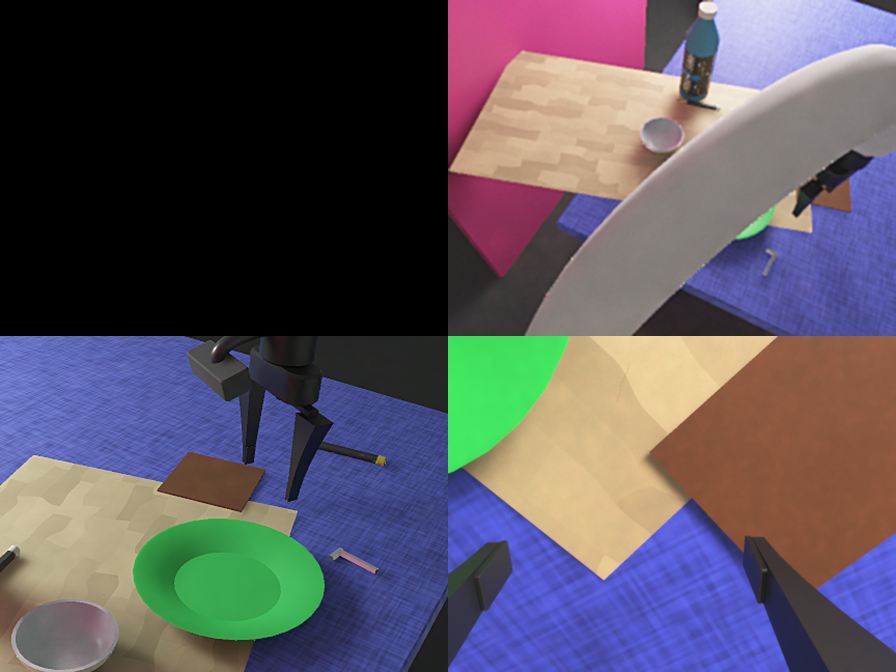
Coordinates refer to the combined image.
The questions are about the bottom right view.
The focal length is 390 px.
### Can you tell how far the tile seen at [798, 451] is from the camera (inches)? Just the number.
6

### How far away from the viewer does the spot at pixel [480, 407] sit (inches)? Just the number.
5

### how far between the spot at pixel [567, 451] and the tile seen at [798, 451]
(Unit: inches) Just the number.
4

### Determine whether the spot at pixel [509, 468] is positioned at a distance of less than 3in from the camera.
nope

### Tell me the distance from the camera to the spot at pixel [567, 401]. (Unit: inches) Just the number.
6

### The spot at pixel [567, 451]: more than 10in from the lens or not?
nope

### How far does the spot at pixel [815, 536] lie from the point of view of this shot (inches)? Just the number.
7

